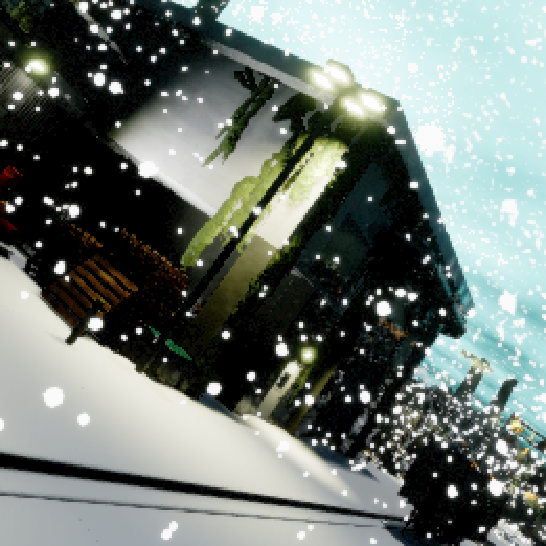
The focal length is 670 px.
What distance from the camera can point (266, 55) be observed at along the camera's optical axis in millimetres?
22135

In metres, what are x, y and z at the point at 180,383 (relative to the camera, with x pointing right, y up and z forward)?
(-2.65, -2.91, 20.03)

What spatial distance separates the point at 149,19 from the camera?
25468 mm

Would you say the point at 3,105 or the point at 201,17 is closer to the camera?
the point at 3,105

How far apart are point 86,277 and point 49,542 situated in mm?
11675

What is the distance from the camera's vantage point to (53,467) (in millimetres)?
9454

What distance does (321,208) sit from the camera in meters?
20.8

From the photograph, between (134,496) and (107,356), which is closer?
(134,496)

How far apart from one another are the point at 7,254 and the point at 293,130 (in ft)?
32.1

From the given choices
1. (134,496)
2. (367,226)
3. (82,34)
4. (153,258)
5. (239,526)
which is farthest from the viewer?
(367,226)

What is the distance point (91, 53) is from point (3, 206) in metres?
6.11

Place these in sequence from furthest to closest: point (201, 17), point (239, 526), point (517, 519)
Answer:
point (517, 519) → point (201, 17) → point (239, 526)

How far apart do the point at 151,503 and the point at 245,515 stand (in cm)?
392

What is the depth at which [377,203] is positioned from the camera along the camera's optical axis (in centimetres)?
2520

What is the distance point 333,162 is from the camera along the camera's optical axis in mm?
20434

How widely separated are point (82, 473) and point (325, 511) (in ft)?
40.0

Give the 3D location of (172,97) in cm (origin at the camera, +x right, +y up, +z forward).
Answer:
(-381, 671, 2433)

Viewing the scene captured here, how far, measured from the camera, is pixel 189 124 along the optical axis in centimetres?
2363

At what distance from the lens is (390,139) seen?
21035 mm

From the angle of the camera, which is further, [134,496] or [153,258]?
[153,258]

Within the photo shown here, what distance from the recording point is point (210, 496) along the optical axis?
13923mm

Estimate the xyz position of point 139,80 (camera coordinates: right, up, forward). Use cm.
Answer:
(-530, 765, 2523)

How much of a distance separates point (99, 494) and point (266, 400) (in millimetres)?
16753
